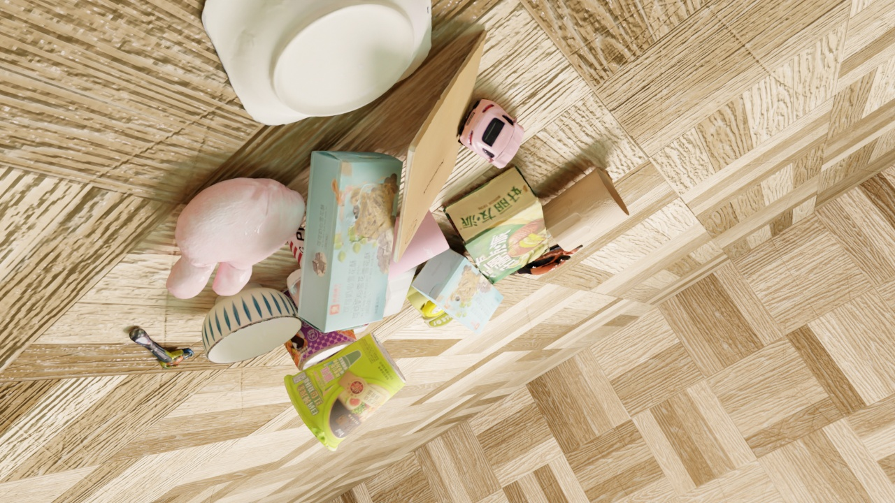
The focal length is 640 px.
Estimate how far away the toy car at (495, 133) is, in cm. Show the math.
Edge pixels: (467, 115), (518, 150)
True size across the line of sight ~ 6.6 cm
Apparent size = sqrt((518 - 467)**2 + (150 - 115)**2) = 62 px
Distance from the camera = focal length * true size / apparent size = 640 * 6.6 / 62 = 68.1 cm
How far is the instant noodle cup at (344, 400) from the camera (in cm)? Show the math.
Edge pixels: (301, 419), (389, 355)
True size across the line of sight ~ 13.6 cm
Apparent size = sqrt((389 - 301)**2 + (419 - 355)**2) = 109 px
Distance from the camera = focal length * true size / apparent size = 640 * 13.6 / 109 = 79.9 cm
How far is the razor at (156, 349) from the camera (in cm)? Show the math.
Edge pixels: (129, 328), (191, 356)
True size across the line of sight ~ 8.5 cm
Apparent size = sqrt((191 - 129)**2 + (356 - 328)**2) = 68 px
Distance from the camera = focal length * true size / apparent size = 640 * 8.5 / 68 = 80.0 cm
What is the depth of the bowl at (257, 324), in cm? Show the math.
Edge pixels: (202, 340), (296, 307)
True size across the line of sight ~ 11.9 cm
Apparent size = sqrt((296 - 202)**2 + (340 - 307)**2) = 100 px
Distance from the camera = focal length * true size / apparent size = 640 * 11.9 / 100 = 76.2 cm
